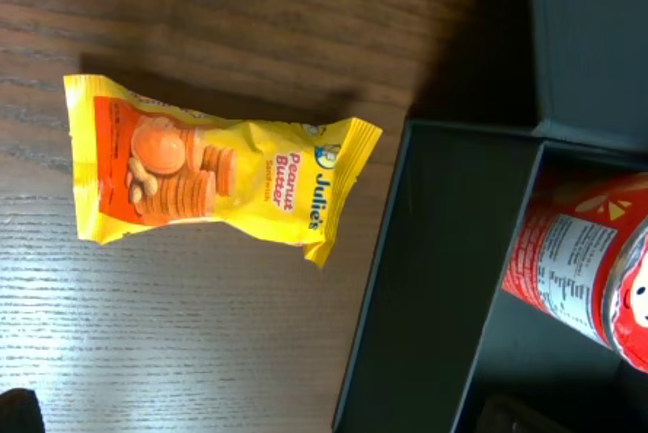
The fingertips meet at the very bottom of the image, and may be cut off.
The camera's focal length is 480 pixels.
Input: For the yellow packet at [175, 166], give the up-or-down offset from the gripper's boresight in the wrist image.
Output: Up: 21mm
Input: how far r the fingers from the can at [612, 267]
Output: 140mm
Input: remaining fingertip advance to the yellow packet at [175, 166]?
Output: 103mm
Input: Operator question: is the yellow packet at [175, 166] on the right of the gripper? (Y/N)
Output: N
